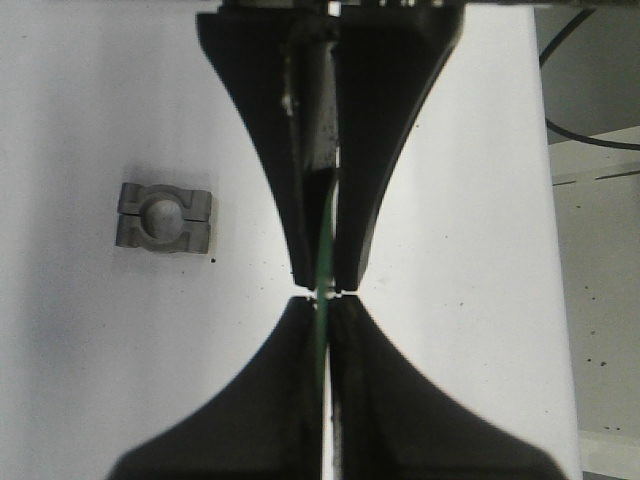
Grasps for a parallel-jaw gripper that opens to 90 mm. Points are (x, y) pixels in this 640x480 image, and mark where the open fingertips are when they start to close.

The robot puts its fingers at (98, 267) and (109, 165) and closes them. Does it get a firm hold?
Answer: No

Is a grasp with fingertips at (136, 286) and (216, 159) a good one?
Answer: Yes

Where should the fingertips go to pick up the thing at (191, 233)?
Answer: [[159, 272], [173, 170]]

